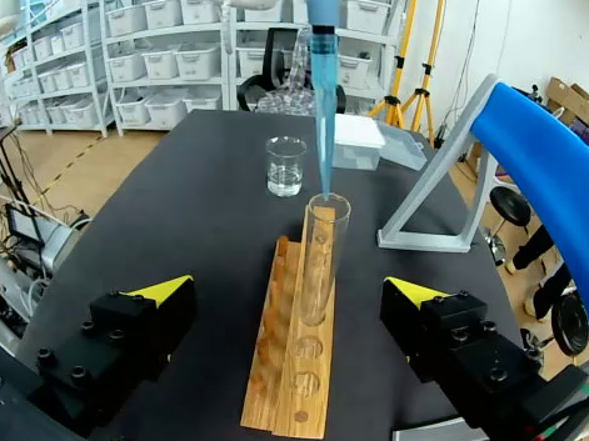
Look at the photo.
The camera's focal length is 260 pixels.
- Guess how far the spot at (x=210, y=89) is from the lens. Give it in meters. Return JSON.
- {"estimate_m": 1.918}
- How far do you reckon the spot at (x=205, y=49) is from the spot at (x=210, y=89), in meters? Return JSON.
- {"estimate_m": 0.429}
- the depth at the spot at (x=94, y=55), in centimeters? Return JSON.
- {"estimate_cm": 154.1}
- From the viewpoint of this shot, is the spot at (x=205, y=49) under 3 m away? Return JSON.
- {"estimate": true}
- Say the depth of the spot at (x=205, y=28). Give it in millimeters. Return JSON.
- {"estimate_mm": 1376}
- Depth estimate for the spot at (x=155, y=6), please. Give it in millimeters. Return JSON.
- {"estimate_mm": 1219}
